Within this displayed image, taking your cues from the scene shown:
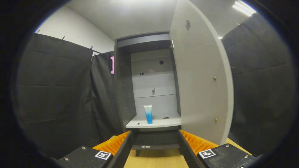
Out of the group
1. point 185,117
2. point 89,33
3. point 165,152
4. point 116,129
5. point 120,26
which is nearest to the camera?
point 185,117

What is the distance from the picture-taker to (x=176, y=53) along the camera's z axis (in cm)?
44.5

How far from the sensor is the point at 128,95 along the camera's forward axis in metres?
0.649

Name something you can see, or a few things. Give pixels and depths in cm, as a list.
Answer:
- tall grey cabinet (123, 82): 60.9 cm

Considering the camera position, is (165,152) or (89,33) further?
(89,33)

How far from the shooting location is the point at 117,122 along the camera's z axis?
100.9 cm

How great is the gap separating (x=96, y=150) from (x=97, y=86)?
4.029 ft

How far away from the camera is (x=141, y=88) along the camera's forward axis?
0.783 metres

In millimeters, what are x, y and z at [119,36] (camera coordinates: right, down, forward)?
(-904, -1628, 2416)

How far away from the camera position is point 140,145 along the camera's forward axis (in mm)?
499

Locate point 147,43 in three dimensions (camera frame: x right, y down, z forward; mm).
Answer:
(-19, -312, 589)

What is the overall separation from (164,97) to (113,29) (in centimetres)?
244.7

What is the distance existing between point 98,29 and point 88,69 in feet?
4.980

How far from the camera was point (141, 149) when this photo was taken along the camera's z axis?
1.515 ft

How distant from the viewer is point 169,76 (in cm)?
76.8

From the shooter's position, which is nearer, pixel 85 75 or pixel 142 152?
pixel 142 152

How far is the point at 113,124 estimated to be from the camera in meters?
1.005

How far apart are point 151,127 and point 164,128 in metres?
0.292
